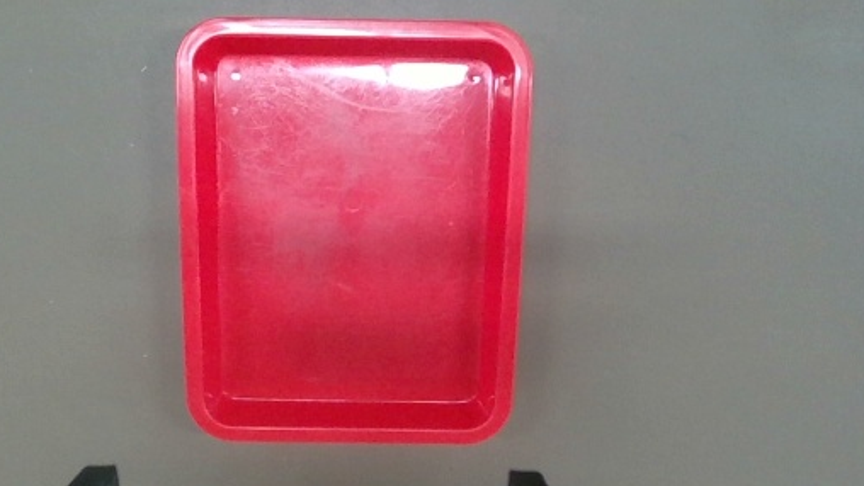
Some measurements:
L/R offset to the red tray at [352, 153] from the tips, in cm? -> 0.6 right
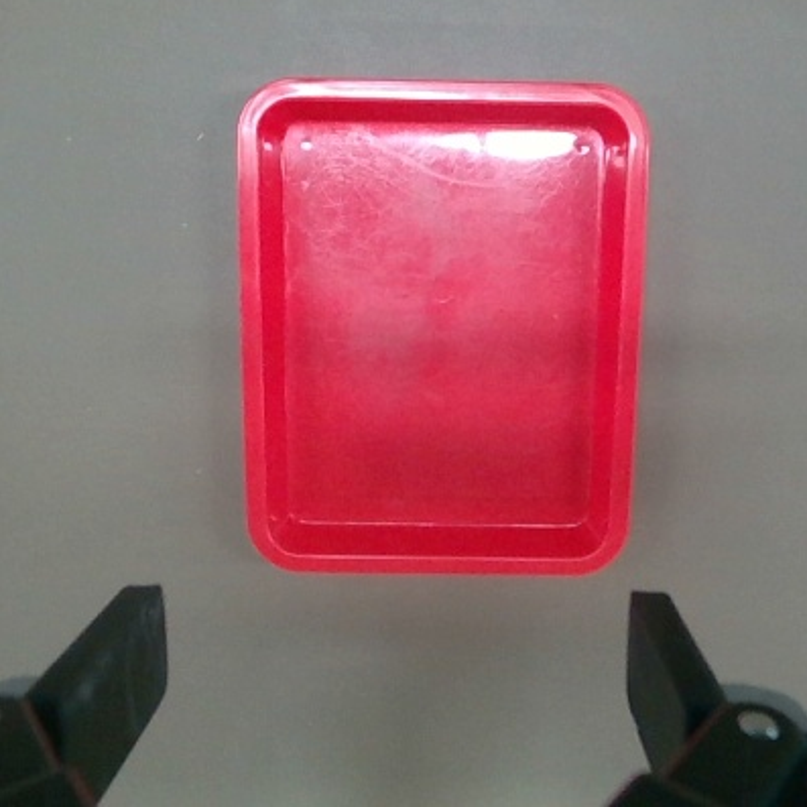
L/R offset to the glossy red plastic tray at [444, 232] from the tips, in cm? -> 0.6 right
